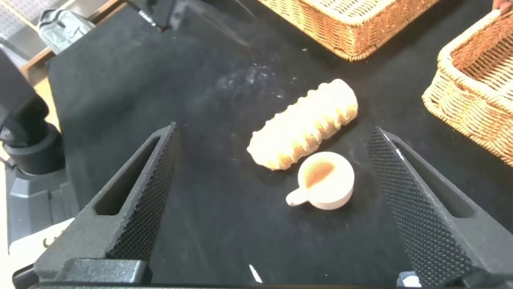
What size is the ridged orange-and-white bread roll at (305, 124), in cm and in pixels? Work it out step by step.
Actual span ≈ 14.3 cm
Edges: (256, 161), (352, 91)
Span in pixels = √((352 − 256)² + (161 − 91)²) = 119 px
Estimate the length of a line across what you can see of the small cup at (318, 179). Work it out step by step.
Actual span ≈ 5.5 cm
Edges: (298, 177), (353, 183)
Span in pixels = √((353 − 298)² + (183 − 177)²) = 55 px
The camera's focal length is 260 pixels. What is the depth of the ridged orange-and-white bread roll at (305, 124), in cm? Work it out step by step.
Depth = focal length × actual span ÷ span in pixels = 260 × 14.3 ÷ 119 = 31.2 cm
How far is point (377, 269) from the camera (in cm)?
24.9
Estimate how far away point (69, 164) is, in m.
0.46
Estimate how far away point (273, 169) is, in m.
0.33
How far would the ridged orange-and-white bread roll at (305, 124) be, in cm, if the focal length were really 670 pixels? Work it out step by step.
Depth = focal length × actual span ÷ span in pixels = 670 × 14.3 ÷ 119 = 80.5 cm
